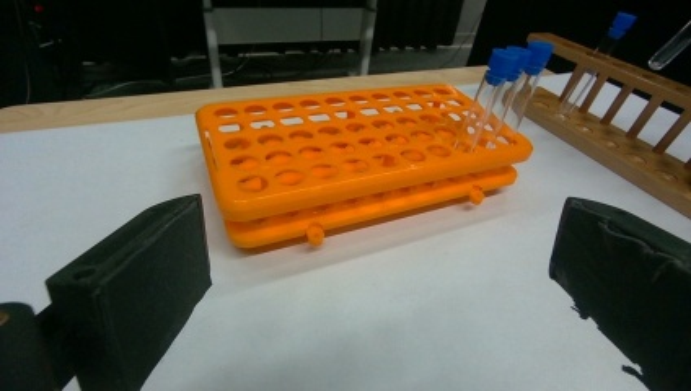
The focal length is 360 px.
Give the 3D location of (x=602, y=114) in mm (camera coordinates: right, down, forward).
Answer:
(337, -107, 461)

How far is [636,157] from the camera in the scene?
356mm

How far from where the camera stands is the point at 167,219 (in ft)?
0.242

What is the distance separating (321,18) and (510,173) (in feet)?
5.428

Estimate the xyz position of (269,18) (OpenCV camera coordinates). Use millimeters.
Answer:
(-345, -807, 1600)

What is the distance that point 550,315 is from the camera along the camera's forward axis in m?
0.219

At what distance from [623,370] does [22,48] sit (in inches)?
59.26

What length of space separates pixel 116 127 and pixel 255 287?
0.226m

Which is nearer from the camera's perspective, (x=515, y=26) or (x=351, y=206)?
(x=351, y=206)

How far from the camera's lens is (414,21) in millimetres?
2350

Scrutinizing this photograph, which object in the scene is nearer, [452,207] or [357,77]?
[452,207]

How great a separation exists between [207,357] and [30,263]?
12.8 centimetres

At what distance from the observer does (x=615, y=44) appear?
1.161 feet

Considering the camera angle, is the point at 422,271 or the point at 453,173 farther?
the point at 453,173

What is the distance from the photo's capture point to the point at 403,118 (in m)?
0.296

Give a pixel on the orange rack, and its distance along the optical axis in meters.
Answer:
[343, 155], 0.242 meters

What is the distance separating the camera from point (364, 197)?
0.797 ft

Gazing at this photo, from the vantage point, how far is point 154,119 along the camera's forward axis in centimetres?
34.2
